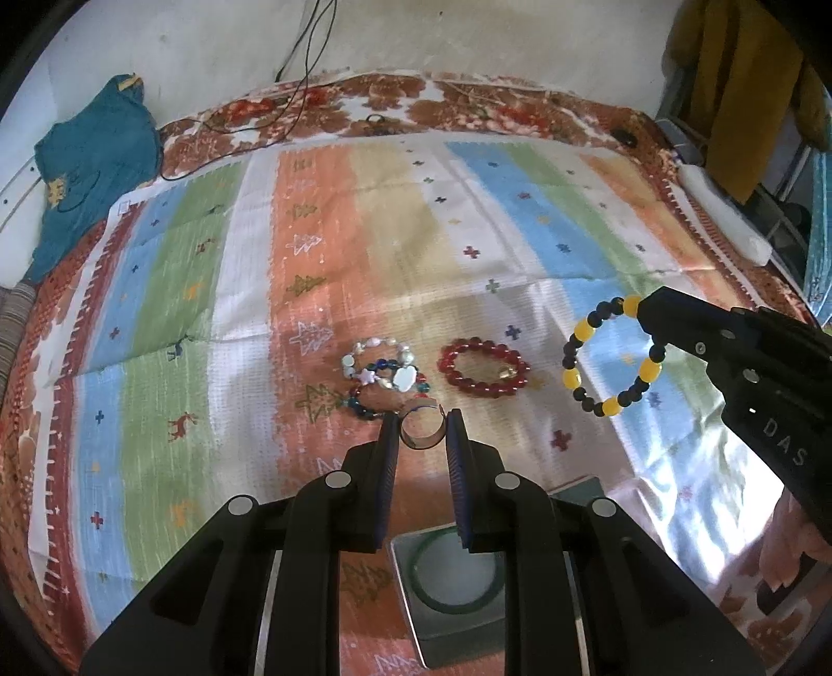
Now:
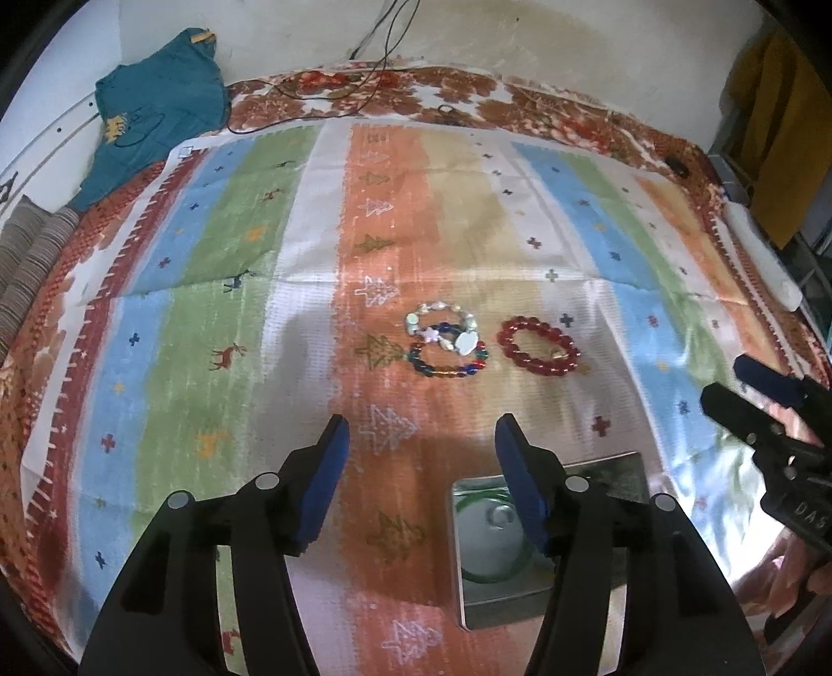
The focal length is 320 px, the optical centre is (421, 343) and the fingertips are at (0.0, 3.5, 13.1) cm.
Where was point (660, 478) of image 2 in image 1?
[633, 483]
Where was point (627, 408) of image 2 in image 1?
[589, 416]
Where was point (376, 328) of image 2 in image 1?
[313, 376]
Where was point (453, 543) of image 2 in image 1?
[408, 585]
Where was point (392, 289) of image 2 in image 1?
[325, 332]
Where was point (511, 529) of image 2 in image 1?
[480, 561]
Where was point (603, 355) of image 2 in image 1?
[557, 364]
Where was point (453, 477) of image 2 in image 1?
[410, 520]
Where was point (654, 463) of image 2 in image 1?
[625, 469]
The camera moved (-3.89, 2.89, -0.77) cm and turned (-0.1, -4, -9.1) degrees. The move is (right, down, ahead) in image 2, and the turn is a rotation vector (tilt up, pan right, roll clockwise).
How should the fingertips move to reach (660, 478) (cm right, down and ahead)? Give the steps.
In image 1: (633, 483)
Lens distortion: too large to triangulate
Depth: about 21.3 cm
Right of the camera: about 21.9 cm
Down from the camera: about 12.4 cm
From the fingertips = (right, down, depth) - fingertips = (21.9, 12.4, 21.3) - (0.0, 3.5, 13.1) = (21.9, 8.9, 8.2) cm
Is that point where the fingertips would close? no
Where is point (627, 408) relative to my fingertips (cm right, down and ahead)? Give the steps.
In image 1: (589, 416)
Lens distortion: noticeable, but triangulation still works here
Without the rotation = (589, 416) rotated by (0.1, 4, 9.1) degrees = (604, 447)
Disparity in y = 447 - 408 = 39 px
Pixels from centre = 447 - 343 = 104 px
Depth = (focal length * move down - pixels from centre * move ahead) / disparity = (320 * 2.89 - 104 * (-0.77)) / 39 = (924.8 - (-80.08)) / 39 = 1004.88 / 39 = 25.8 cm
Right of the camera: about 19.9 cm
Down from the camera: about 6.3 cm
From the fingertips = (right, down, depth) - fingertips = (19.9, 6.3, 25.8) - (0.0, 3.5, 13.1) = (19.9, 2.8, 12.7) cm
Is that point where the fingertips would close? no
